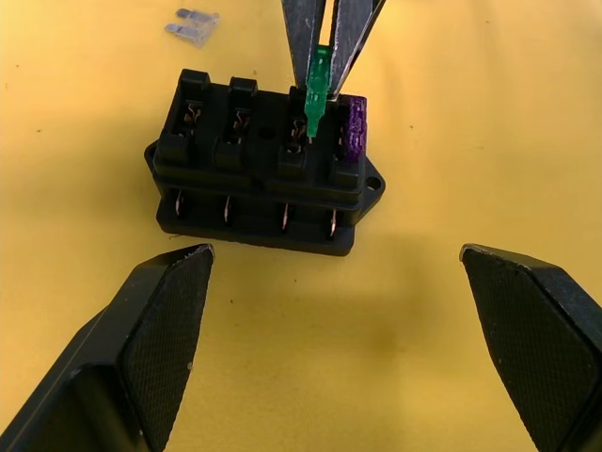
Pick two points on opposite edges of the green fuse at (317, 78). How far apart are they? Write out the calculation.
Physical span ≈ 2.3 cm
Opposite edges: (312, 138), (321, 45)
Apparent span = sqrt((321 - 312)^2 + (138 - 45)^2) = 93 px
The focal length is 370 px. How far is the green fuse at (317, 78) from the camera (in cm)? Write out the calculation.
Distance from the camera = focal length * physical span / apparent span = 370 * 2.3 / 93 = 9.2 cm
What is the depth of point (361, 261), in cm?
12.8
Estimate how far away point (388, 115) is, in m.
0.155
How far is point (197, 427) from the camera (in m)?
0.100
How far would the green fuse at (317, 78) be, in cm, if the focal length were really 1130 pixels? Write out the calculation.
Distance from the camera = focal length * physical span / apparent span = 1130 * 2.3 / 93 = 27.9 cm
